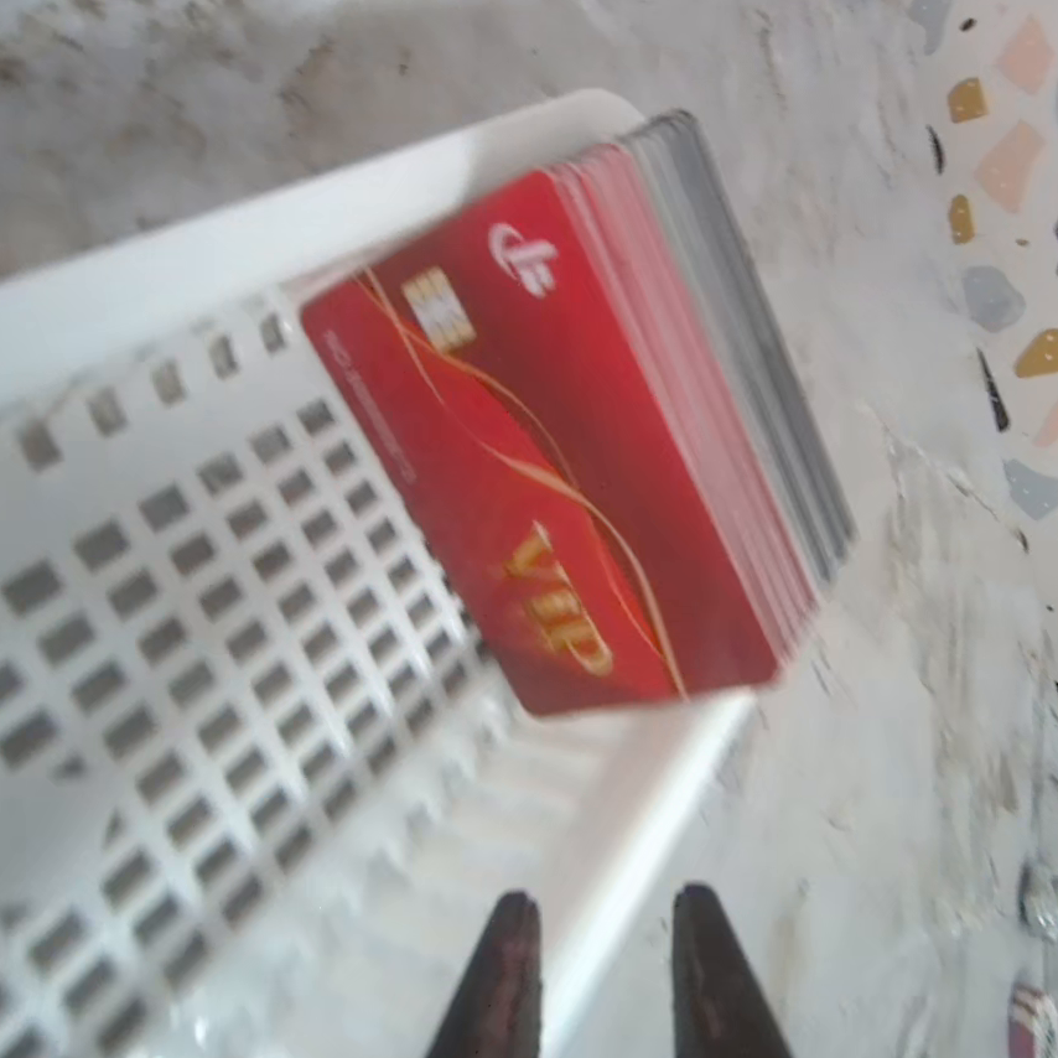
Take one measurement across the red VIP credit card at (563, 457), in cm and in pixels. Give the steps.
Physical size ≈ 8.4 cm
Edges: (455, 217), (672, 699)
Size in the image = √((672 − 455)² + (699 − 217)²) = 529 px
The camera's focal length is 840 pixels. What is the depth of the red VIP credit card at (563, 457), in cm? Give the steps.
Distance = focal length × physical size / size in the image = 840 × 8.4 / 529 = 13.3 cm
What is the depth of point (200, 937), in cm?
11.7
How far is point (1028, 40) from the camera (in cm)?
45.2
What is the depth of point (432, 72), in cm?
17.4
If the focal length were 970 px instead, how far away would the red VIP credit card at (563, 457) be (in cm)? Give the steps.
Distance = focal length × physical size / size in the image = 970 × 8.4 / 529 = 15.4 cm
